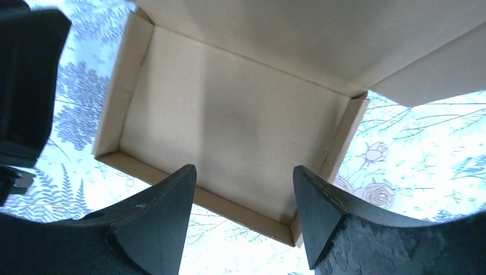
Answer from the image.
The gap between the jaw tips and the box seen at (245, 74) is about 10.6 cm.
